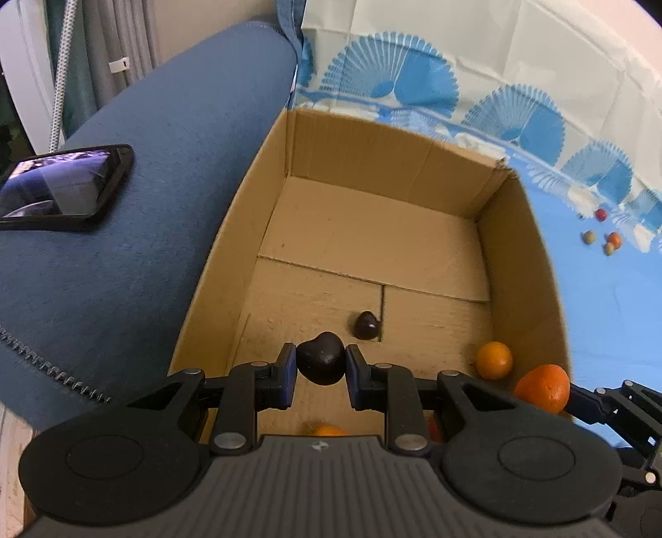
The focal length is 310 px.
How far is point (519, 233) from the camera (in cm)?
28.5
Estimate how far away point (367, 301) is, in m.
0.307
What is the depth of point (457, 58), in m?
0.437
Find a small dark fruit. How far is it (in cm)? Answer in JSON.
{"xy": [366, 325], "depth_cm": 27.4}
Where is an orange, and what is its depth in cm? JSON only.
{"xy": [543, 387], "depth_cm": 13.3}
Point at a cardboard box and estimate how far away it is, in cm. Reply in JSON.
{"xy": [348, 215], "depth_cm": 35.7}
